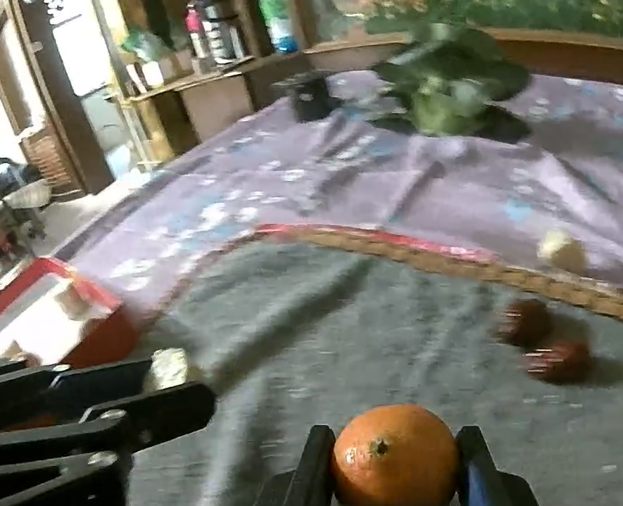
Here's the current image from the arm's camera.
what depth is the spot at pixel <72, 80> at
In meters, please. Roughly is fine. Close to 3.23 m.
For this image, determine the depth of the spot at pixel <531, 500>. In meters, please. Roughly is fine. I'd say 0.07 m.
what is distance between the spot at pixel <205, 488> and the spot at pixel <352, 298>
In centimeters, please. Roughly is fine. I get 13 cm.
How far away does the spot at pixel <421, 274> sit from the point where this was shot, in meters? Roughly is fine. The spot at pixel <421, 274> sits about 0.24 m away.
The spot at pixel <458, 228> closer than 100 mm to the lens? No
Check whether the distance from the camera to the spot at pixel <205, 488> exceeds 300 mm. No
